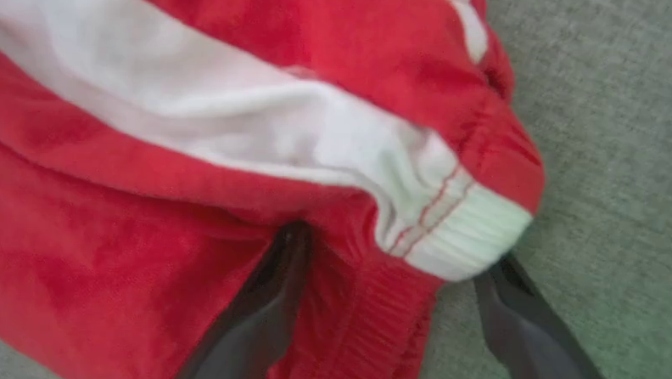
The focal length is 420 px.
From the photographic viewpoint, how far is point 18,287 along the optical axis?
11.9 centimetres

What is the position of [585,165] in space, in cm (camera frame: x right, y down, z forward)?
(5.4, -0.5, 8.6)

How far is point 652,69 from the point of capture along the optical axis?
8.0 cm

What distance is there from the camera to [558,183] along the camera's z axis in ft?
0.287

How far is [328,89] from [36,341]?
0.106m

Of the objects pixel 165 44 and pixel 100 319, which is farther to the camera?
pixel 100 319

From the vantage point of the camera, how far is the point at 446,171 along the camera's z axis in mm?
72

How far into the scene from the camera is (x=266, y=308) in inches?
3.07

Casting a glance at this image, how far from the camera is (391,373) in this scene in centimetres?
9.6

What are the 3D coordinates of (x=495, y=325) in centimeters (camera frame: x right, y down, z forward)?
(3.0, 2.6, 7.7)

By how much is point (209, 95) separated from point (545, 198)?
2.94 inches

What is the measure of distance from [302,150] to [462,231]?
0.113 ft

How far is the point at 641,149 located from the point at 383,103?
5.8 cm

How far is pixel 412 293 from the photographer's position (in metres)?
0.088

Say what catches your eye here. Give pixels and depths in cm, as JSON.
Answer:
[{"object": "elastic waistband", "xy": [460, 233], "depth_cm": 7.3}]

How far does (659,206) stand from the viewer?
0.082 metres

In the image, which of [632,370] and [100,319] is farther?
[100,319]
